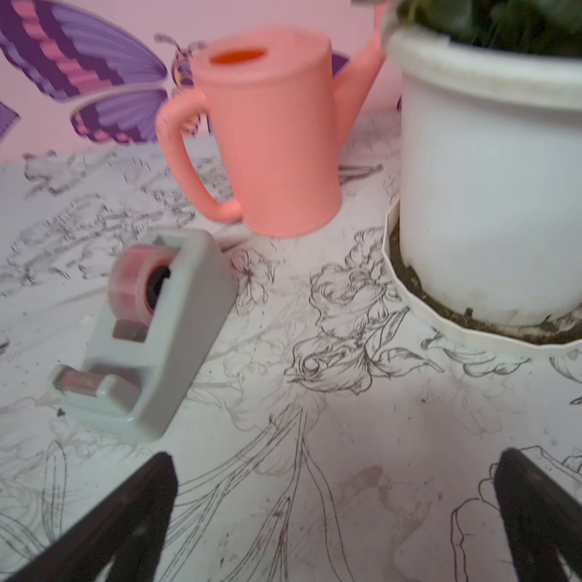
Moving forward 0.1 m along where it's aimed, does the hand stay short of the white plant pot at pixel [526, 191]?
no
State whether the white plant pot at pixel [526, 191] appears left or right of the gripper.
right
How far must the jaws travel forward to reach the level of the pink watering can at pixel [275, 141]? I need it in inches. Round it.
7 in
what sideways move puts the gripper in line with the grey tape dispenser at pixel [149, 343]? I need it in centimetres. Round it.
left by 10 cm
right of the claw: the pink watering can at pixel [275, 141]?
no
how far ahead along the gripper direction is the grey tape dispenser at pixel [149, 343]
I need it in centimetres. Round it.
8 cm
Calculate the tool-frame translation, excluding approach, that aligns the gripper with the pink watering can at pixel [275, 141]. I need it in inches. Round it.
left by 2 in, up by 3 in
